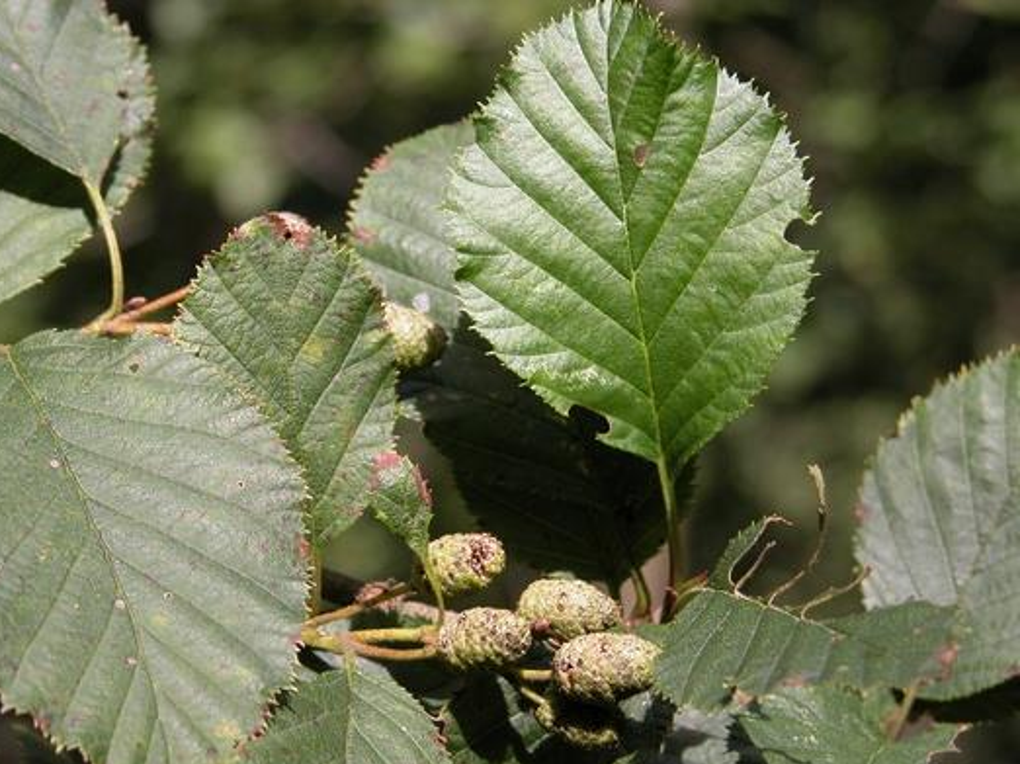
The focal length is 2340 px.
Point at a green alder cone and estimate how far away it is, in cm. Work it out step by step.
Pixel: (567, 608)
Edges: (516, 604), (620, 614)
Size in the image = √((620 - 516)² + (614 - 604)²) = 104 px
Physical size ≈ 1.4 cm
Depth = focal length × physical size / size in the image = 2340 × 1.4 / 104 = 31.5 cm
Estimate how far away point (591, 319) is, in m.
0.338
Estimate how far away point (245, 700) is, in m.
0.298
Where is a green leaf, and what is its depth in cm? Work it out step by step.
Pixel: (110, 551)
Edges: (0, 360), (227, 759)
Size in the image = √((227 - 0)² + (759 - 360)²) = 459 px
Physical size ≈ 6.0 cm
Depth = focal length × physical size / size in the image = 2340 × 6.0 / 459 = 30.6 cm
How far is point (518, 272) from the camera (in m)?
0.337
